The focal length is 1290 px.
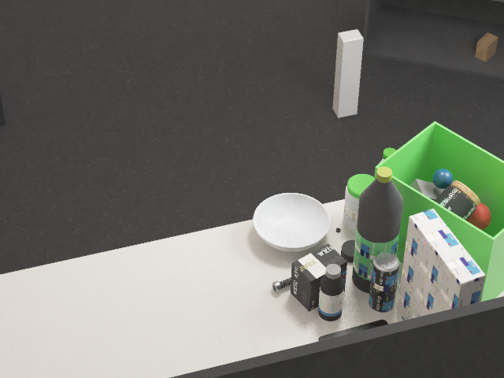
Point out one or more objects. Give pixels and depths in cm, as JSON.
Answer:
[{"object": "box", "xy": [435, 269], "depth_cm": 244.3}, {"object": "bottle", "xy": [376, 226], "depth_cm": 257.2}]

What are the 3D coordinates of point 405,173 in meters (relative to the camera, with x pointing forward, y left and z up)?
(2.786, -0.332, 0.033)

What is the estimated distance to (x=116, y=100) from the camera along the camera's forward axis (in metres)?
4.247

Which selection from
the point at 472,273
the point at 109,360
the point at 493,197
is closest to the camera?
the point at 472,273

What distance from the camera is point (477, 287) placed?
239.0 centimetres

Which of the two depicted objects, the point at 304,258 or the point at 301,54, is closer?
the point at 304,258

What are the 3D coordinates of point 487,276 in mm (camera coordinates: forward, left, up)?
(2602, -475, -175)

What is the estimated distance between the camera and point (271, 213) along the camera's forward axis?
9.364ft

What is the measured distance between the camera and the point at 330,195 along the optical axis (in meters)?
3.934

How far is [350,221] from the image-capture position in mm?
2816

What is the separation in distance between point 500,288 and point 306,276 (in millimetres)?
417

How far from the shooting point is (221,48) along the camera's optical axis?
4.451 meters

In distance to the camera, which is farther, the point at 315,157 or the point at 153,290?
the point at 315,157

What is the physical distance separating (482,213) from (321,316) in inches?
15.87

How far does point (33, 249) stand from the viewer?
3.762 m

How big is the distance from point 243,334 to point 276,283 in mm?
138

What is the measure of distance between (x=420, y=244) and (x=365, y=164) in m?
1.575

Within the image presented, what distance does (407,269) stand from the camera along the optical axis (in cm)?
256.6
